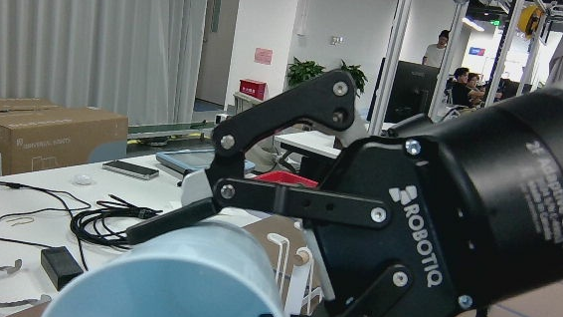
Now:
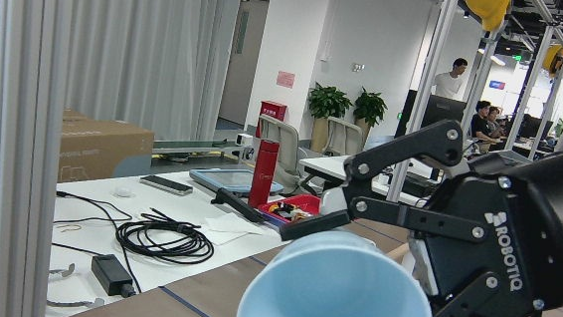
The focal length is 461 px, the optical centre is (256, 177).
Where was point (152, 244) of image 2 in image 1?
[109, 233]
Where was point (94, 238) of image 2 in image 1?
[48, 230]
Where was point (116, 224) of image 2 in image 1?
[73, 214]
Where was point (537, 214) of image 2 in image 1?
moved
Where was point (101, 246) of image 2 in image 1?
[54, 238]
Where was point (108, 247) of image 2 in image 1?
[62, 239]
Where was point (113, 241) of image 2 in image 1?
[68, 232]
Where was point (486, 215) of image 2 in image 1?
moved
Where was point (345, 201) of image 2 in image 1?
moved
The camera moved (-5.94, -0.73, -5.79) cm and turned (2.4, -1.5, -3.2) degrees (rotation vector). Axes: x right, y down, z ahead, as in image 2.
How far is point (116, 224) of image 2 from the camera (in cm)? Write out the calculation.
In image 1: (73, 214)
Lens distortion: small
Without the rotation = (73, 214) rotated by (-2.4, 1.5, 3.2) degrees = (84, 223)
Parallax in x = 84 - 116 = -32 px
Pixels from centre = 84 - 256 = -172 px
Depth = (focal length × move right - pixels from centre × move ahead) / parallax = (461 × (-5.94) - (-172) × (-5.79)) / (-32) = (-2738.34 - 995.88) / (-32) = -3734.22 / (-32) = 116.7 cm
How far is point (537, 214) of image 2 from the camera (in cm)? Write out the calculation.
In image 1: it moved, so can't triangulate
Depth by eye ≈ 22.6 cm
